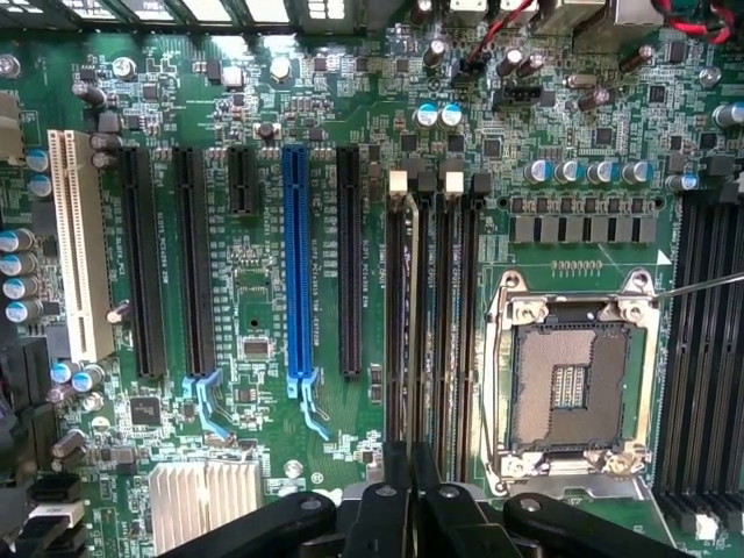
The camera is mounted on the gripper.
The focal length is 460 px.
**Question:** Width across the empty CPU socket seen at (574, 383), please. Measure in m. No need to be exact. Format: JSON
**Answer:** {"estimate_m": 0.05}

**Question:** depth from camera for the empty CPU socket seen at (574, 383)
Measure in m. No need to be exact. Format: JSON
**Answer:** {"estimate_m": 0.20}

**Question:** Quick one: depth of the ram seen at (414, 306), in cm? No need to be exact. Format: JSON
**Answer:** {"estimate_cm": 19}

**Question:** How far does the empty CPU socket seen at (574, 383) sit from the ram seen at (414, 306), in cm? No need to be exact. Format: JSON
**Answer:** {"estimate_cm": 8}

